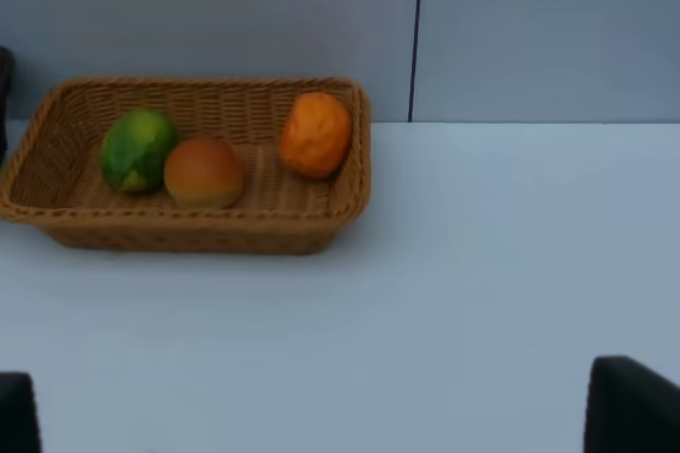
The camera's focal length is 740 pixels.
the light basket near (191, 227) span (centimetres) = 29.4
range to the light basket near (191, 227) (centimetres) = 55.0
